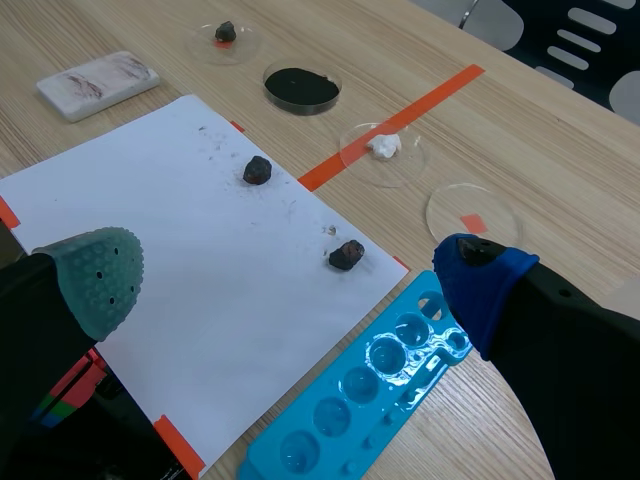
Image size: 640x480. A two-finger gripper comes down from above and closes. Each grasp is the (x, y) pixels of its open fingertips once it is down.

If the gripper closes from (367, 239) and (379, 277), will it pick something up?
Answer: No

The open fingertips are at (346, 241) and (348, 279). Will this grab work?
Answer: Yes

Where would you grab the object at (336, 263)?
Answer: [[344, 240], [346, 280]]

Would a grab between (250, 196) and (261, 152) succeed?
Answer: Yes

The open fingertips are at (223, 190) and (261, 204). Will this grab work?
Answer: No

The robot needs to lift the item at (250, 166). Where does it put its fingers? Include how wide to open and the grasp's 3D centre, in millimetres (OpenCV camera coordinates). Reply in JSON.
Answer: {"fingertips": [[231, 175], [283, 174]], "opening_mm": 47, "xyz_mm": [-63, -58, 363]}

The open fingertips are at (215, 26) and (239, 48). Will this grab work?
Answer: Yes

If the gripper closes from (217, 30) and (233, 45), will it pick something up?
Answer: Yes

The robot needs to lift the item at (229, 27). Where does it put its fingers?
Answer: [[210, 35], [241, 39]]

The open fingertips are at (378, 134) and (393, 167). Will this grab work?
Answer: Yes

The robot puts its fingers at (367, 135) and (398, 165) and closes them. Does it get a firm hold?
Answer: Yes

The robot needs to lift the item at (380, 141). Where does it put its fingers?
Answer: [[357, 140], [409, 156]]

